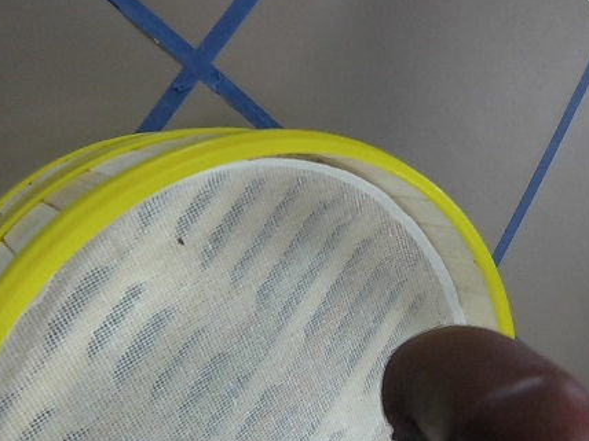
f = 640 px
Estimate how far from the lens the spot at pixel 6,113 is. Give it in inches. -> 10.7 inches
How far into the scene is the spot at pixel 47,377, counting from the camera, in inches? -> 8.0 inches
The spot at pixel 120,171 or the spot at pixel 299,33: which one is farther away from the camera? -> The spot at pixel 299,33
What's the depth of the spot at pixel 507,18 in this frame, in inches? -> 16.6 inches
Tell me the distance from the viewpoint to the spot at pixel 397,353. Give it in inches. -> 6.8 inches
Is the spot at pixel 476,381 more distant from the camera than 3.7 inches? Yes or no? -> Yes
